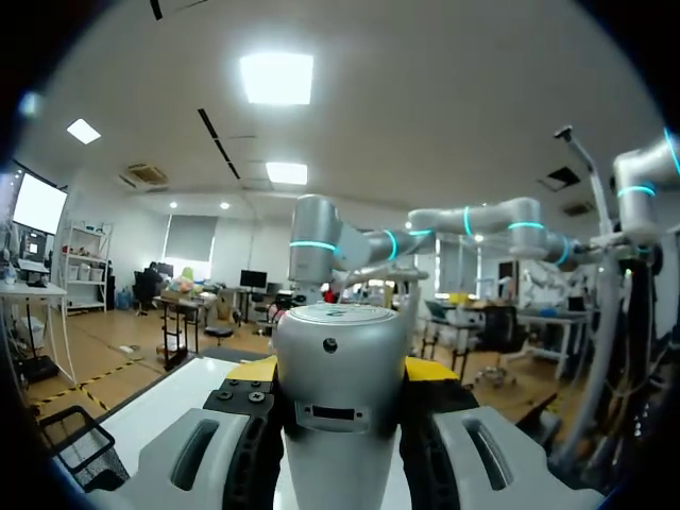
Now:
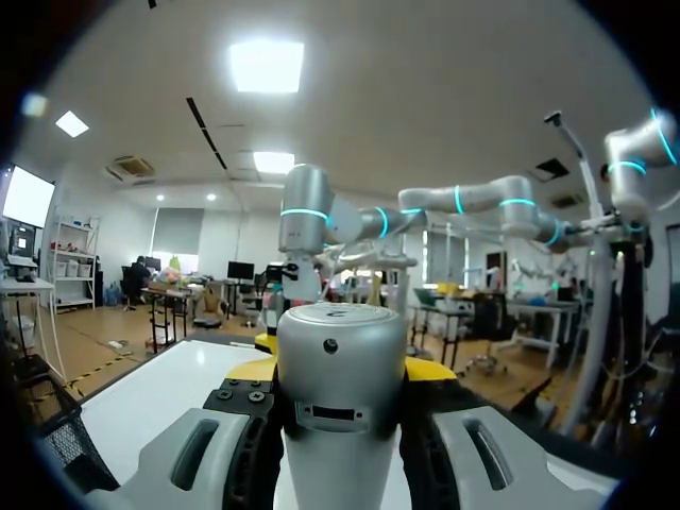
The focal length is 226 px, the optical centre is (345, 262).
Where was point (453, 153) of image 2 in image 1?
[464, 163]
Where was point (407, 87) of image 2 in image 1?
[417, 98]
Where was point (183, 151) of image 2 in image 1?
[195, 160]
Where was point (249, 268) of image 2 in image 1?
[261, 276]
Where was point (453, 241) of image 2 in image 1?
[465, 250]
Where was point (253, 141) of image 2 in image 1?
[265, 152]
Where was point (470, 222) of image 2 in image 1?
[482, 234]
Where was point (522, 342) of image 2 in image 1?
[532, 353]
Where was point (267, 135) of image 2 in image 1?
[279, 146]
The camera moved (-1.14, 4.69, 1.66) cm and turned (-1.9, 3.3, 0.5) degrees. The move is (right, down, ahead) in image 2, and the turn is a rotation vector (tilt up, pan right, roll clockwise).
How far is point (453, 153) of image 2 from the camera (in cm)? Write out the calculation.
Same point in image 1: (464, 163)
Lens distortion: too large to triangulate
Estimated depth ≈ 248.4 cm
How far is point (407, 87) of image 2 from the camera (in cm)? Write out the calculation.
Same point in image 1: (417, 98)
Lens distortion: too large to triangulate
Estimated depth ≈ 152.1 cm
